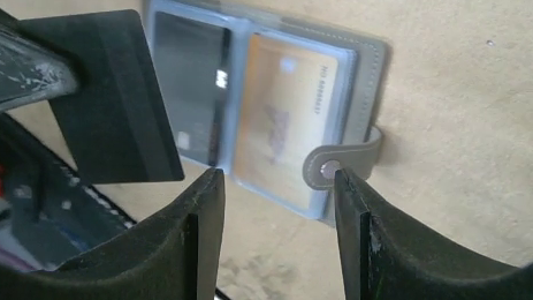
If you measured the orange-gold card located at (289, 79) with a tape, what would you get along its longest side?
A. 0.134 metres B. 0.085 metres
B
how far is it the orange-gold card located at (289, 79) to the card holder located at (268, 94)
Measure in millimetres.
16 millimetres
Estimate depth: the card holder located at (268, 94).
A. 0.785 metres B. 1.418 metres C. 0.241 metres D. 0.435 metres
C
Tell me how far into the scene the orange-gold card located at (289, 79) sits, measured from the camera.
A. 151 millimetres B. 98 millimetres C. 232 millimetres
C
